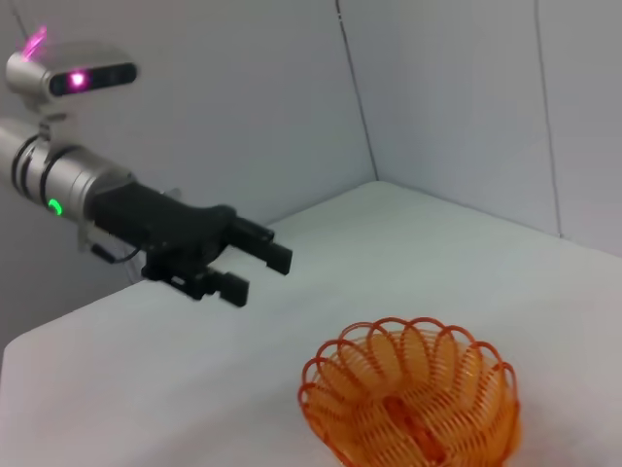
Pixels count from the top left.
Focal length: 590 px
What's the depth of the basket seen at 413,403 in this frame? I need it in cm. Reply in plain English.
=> The basket seen at 413,403 has a depth from the camera of 44.4 centimetres.
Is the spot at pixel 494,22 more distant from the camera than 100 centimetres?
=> No.
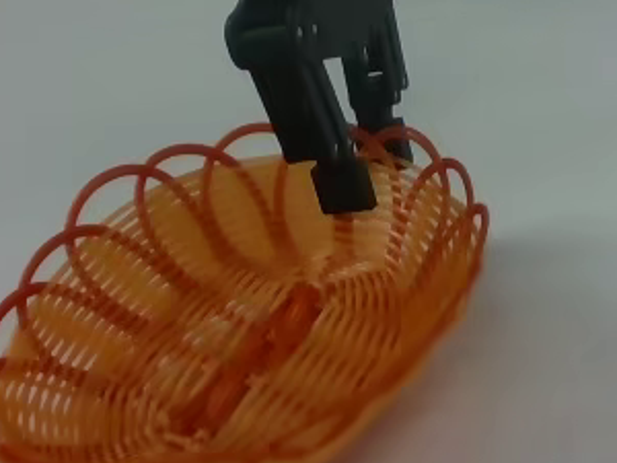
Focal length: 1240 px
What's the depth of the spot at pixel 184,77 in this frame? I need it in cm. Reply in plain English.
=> The spot at pixel 184,77 has a depth from the camera of 60.8 centimetres.
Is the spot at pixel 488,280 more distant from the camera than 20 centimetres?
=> Yes.
